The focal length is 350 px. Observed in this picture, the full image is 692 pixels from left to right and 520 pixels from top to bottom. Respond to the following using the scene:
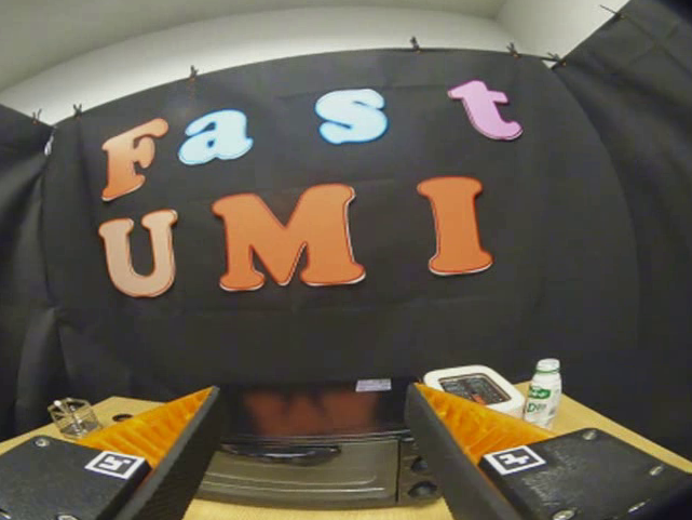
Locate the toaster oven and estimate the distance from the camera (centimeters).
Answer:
(312, 455), 37.1 centimeters

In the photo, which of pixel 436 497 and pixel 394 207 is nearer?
pixel 436 497

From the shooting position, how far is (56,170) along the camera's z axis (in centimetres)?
87.0

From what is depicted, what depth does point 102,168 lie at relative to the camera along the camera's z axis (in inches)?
34.38

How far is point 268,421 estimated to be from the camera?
461 millimetres

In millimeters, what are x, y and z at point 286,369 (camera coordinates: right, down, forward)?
(-144, 311, 830)

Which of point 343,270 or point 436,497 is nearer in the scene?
point 436,497

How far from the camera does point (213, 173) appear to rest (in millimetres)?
849

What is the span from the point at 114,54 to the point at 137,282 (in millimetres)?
1187

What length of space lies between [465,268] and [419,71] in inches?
24.25

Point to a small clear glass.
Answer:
[73, 416]

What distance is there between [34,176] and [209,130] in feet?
2.277

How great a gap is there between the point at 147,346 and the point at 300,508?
71.8 centimetres

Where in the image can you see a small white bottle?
[542,392]

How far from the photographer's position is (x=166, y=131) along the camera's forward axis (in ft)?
2.826

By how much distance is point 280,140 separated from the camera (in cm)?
84.0

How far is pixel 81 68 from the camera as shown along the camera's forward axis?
1024 millimetres

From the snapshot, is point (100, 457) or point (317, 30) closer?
point (100, 457)

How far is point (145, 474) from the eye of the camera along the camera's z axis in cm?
6.4

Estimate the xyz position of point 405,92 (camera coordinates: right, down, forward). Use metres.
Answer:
(0.165, -0.503, 0.826)
